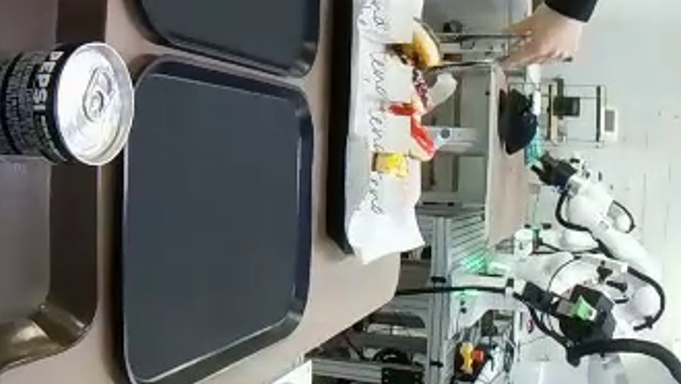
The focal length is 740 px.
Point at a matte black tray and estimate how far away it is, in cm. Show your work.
Location: (219, 149)
Edge pixels: (211, 373), (218, 68)
Span in the image = sqrt((218 - 211)**2 + (373 - 68)**2) = 305 px
Physical span ~ 26.7 cm
Distance = focal length * physical span / span in the image = 740 * 26.7 / 305 = 64.8 cm
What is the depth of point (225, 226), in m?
0.660
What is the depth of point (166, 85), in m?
0.544
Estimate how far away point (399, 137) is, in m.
0.960
